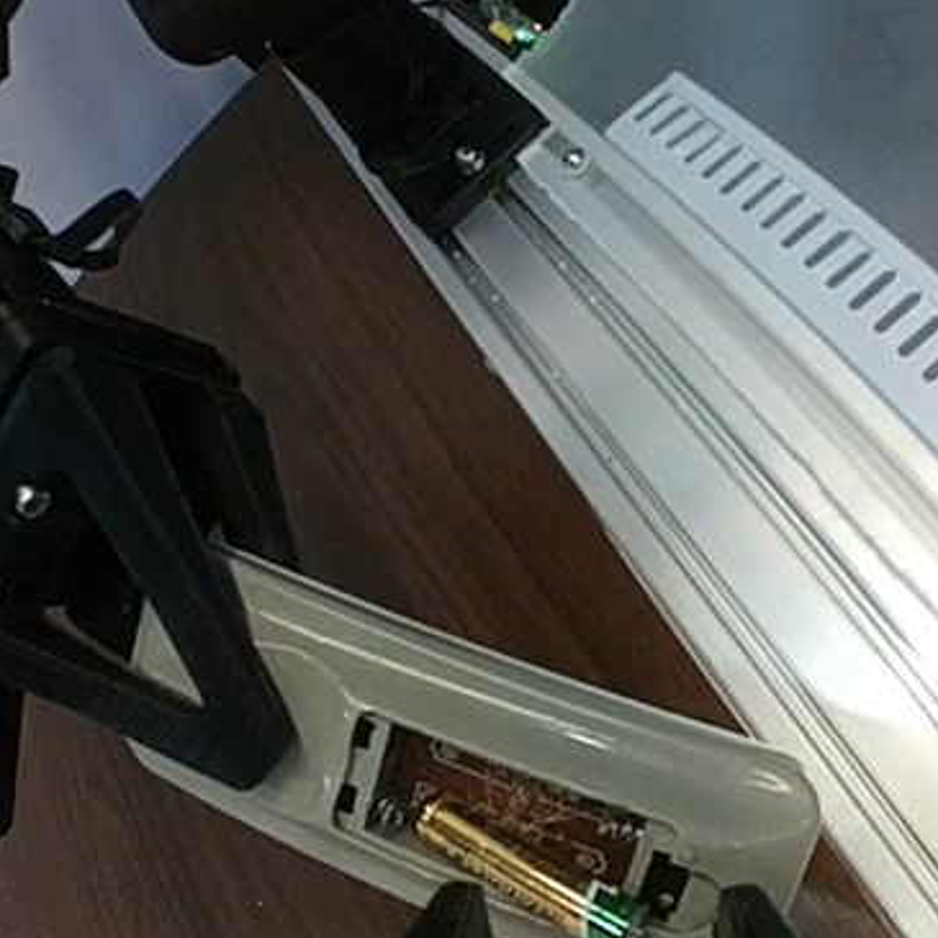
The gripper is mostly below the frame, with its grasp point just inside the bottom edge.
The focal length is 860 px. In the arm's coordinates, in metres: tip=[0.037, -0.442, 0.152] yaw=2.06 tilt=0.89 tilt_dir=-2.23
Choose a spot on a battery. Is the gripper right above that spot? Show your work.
Battery: pixel (597, 913)
Going straight down, the gripper lands at: (840, 841)
Gap right in the picture ≈ -0.016 m
Gap up in the picture ≈ -0.005 m
Picture right, in the arm's axes = (cos(yaw), sin(yaw)) = (cos(2.06), sin(2.06)) = (-0.470, 0.883)
Picture up, in the arm's axes = (-sin(yaw), cos(yaw)) = (-0.883, -0.470)
Move = gap right × picture right + gap up × picture up = -0.016 × (-0.470, 0.883) + (-0.005) × (-0.883, -0.470) = (0.012, -0.012) m
Target = tip + move = (0.037, -0.442) + (0.012, -0.012) = (0.049, -0.454) m
Length of the move = √(0.012² + (-0.012)²) = 0.017 m
Lined up (within 0.02 m)? 0.017 < 0.02, so yes
